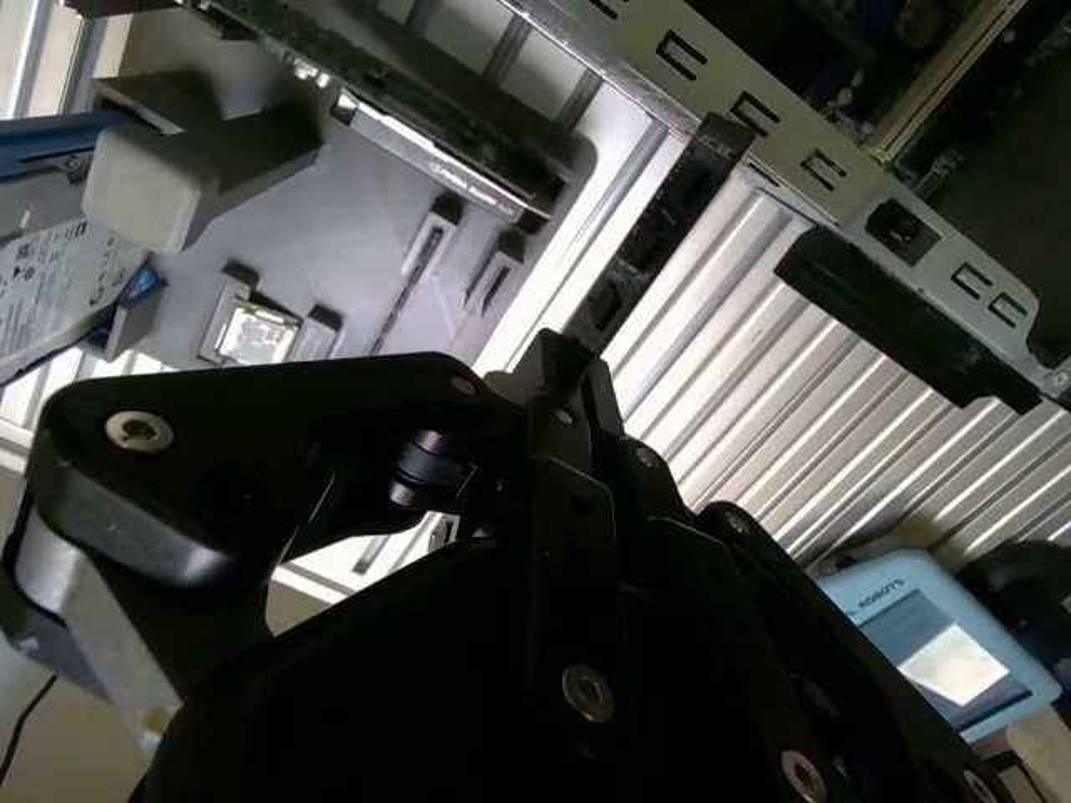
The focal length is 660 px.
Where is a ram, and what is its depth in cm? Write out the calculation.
Location: (670, 218)
Endpoints: (584, 344), (734, 122)
Size in the image = sqrt((734 - 584)^2 + (344 - 122)^2) = 268 px
Real size ≈ 5.5 cm
Depth = focal length * real size / size in the image = 660 * 5.5 / 268 = 13.5 cm
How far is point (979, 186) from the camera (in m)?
0.291
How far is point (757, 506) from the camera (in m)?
0.420
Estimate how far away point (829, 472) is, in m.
0.408
